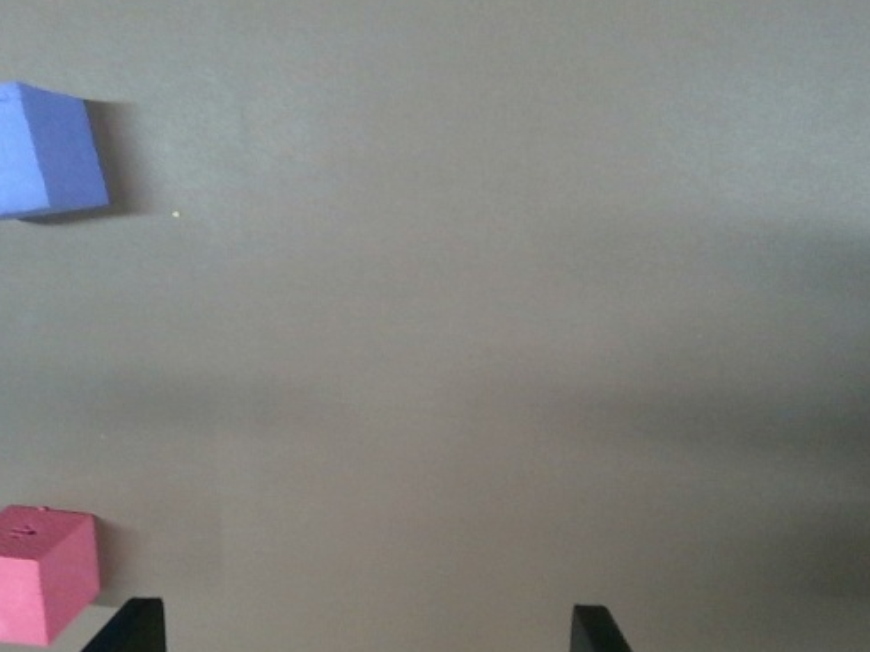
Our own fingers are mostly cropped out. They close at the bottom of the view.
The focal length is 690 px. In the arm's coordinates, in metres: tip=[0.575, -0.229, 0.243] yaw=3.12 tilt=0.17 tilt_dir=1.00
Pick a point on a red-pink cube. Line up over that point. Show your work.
Red-pink cube: pixel (23, 576)
Going straight down, the gripper lands at: (432, 389)
Error right in the picture ≈ -0.238 m
Error up in the picture ≈ -0.100 m
Picture right, in the arm's axes = (cos(yaw), sin(yaw)) = (cos(3.12), sin(3.12)) = (-1.000, 0.022)
Picture up, in the arm's axes = (-sin(yaw), cos(yaw)) = (-0.022, -1.000)
Move = error right × picture right + error up × picture up = -0.238 × (-1.000, 0.022) + (-0.100) × (-0.022, -1.000) = (0.240, 0.095) m
New position = tip + move = (0.575, -0.229) + (0.240, 0.095) = (0.815, -0.134) m
Length of the move = √(0.240² + 0.095²) = 0.258 m
Lined up already (within 0.02 m)? 0.258 ≥ 0.02, so no
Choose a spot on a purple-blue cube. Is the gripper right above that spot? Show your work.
Purple-blue cube: pixel (7, 150)
Going straight down, the gripper lands at: (432, 389)
Error right in the picture ≈ -0.203 m
Error up in the picture ≈ 0.136 m
Picture right, in the arm's axes = (cos(yaw), sin(yaw)) = (cos(3.12), sin(3.12)) = (-1.000, 0.022)
Picture up, in the arm's axes = (-sin(yaw), cos(yaw)) = (-0.022, -1.000)
Move = error right × picture right + error up × picture up = -0.203 × (-1.000, 0.022) + 0.136 × (-0.022, -1.000) = (0.200, -0.140) m
New position = tip + move = (0.575, -0.229) + (0.200, -0.140) = (0.775, -0.369) m
Length of the move = √(0.200² + (-0.140)²) = 0.244 m
Lined up (within 0.02 m)? 0.244 ≥ 0.02, so no
